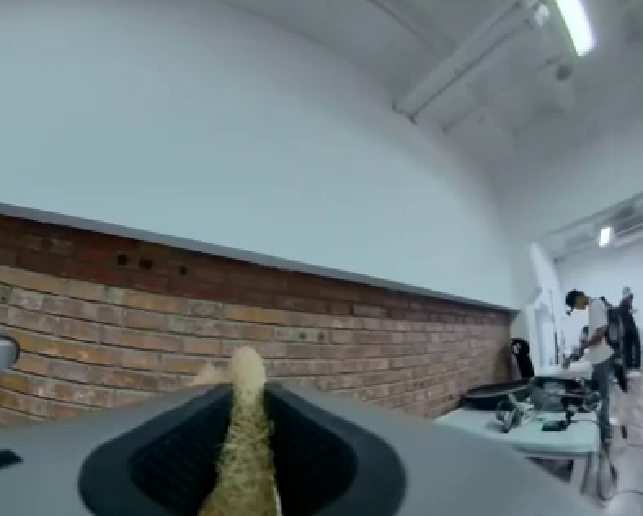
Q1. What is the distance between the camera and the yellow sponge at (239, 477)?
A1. Around 77 millimeters.

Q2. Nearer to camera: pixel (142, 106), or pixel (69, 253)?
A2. Pixel (69, 253).

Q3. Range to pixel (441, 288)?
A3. Around 1324 millimeters.

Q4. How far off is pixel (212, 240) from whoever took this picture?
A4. Around 632 millimeters.

